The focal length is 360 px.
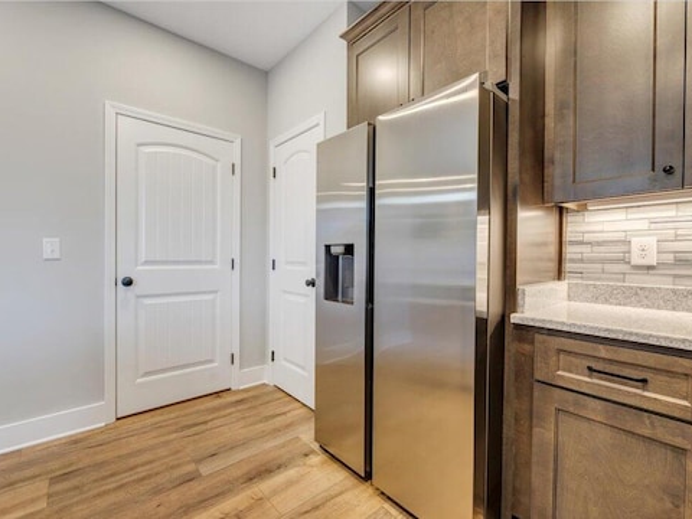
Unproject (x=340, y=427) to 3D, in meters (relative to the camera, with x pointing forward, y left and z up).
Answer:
(1.84, 0.03, -0.86)

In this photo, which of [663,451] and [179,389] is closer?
[663,451]

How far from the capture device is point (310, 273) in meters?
2.51

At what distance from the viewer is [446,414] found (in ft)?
4.51

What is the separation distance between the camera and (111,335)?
2.22 meters

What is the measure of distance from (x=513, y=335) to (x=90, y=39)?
2880mm

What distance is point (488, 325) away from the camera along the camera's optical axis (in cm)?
134

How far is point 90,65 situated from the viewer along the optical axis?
83.7 inches

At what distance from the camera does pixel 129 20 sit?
89.7 inches

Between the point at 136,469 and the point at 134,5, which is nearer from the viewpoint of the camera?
the point at 136,469

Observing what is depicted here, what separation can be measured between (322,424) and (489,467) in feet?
2.96

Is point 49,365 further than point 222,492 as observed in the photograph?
Yes

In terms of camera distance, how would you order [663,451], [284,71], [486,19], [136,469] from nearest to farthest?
[663,451] < [486,19] < [136,469] < [284,71]

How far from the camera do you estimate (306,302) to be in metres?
2.58

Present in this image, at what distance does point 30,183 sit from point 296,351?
6.44 feet

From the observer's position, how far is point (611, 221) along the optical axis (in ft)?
5.38

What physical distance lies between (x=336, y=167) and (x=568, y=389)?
135 centimetres

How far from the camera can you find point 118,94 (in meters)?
2.24

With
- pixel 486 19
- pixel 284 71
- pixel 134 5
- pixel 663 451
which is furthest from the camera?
pixel 284 71

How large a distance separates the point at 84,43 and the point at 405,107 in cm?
208

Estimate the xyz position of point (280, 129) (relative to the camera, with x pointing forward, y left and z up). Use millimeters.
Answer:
(2837, 538, 1050)

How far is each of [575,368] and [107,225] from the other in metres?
2.55

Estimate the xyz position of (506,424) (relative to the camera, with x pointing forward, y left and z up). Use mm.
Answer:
(1404, -605, -628)
